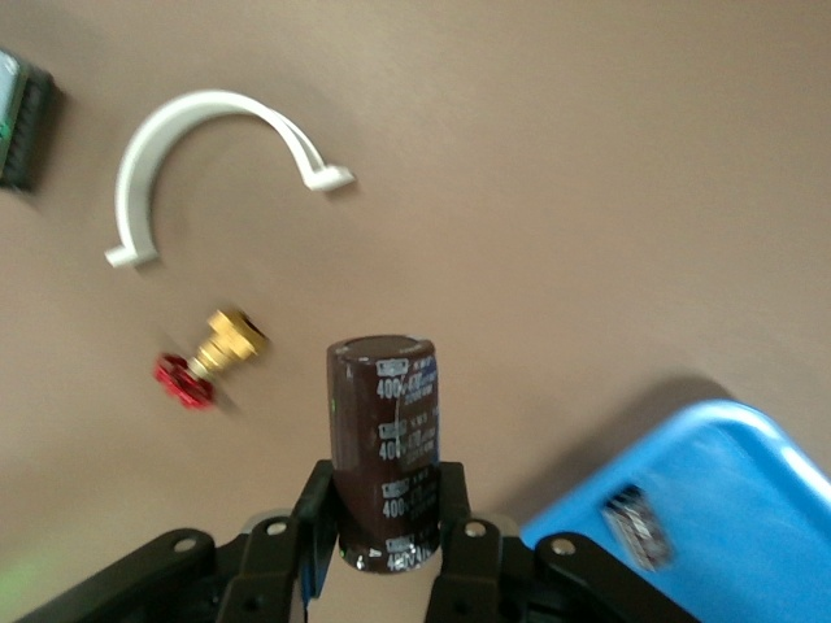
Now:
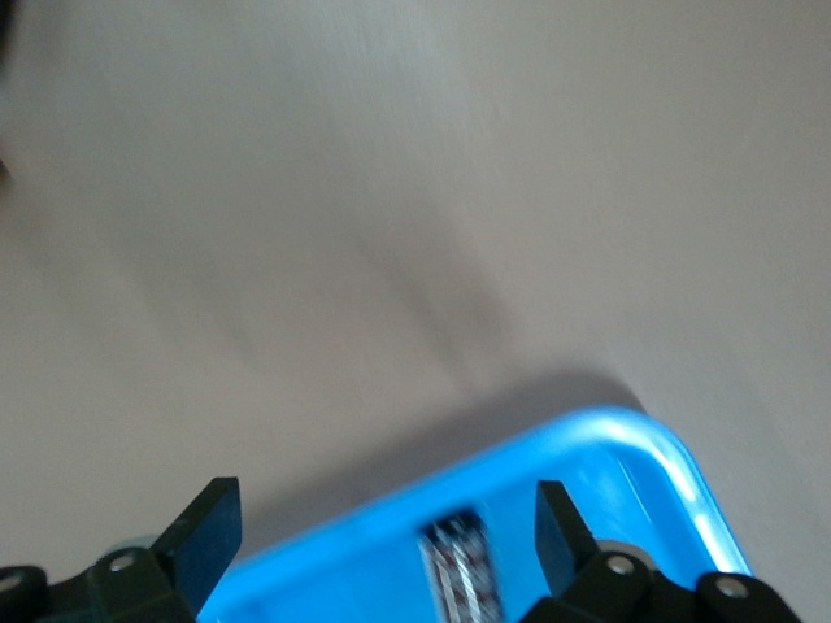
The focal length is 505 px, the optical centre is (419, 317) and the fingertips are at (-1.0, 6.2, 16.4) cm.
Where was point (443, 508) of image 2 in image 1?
[617, 487]
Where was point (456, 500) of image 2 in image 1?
[620, 481]
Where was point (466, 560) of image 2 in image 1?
[638, 515]
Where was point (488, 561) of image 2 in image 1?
[653, 513]
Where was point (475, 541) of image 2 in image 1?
[641, 502]
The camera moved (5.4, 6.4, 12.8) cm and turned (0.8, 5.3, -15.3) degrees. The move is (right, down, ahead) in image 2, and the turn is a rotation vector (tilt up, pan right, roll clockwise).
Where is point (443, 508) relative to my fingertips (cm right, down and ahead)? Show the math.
Same point in image 1: (617, 487)
Lens distortion: small
With the camera's turn undone = (617, 487) rotated by (-0.8, -5.3, 15.3) degrees = (515, 529)
Shift in x = 515 - 443 = 72 px
Pixels from centre = 515 - 419 = 96 px
Depth = (focal length * move right - pixels from centre * move ahead) / shift = (505 * 5.4 - 96 * 12.8) / 72 = (2727 - 1228.8) / 72 = 1498.2 / 72 = 20.8 cm
Right of the camera = (x - centre x) * depth / focal length = (443 - 419) * 20.8 / 505 = 1.0 cm
Down from the camera = (y - centre y) * depth / focal length = (508 - 317) * 20.8 / 505 = 7.9 cm
From the fingertips = (right, down, depth) - fingertips = (1.0, 7.9, 20.8) - (-1.0, 6.2, 16.4) = (2.0, 1.7, 4.4) cm
Between the fingers? no
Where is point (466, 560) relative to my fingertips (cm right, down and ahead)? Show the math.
Same point in image 1: (638, 515)
Lens distortion: small
With the camera's turn undone = (638, 515) rotated by (-0.8, -5.3, 15.3) degrees = (528, 561)
Shift in x = 528 - 466 = 62 px
Pixels from centre = 528 - 419 = 109 px
Depth = (focal length * move right - pixels from centre * move ahead) / shift = (505 * 5.4 - 109 * 12.8) / 62 = (2727 - 1395.2) / 62 = 1331.8 / 62 = 21.5 cm
Right of the camera = (x - centre x) * depth / focal length = (466 - 419) * 21.5 / 505 = 2.0 cm
Down from the camera = (y - centre y) * depth / focal length = (560 - 317) * 21.5 / 505 = 10.3 cm
From the fingertips = (right, down, depth) - fingertips = (2.0, 10.3, 21.5) - (-1.0, 6.2, 16.4) = (3.0, 4.1, 5.1) cm
Between the fingers? no
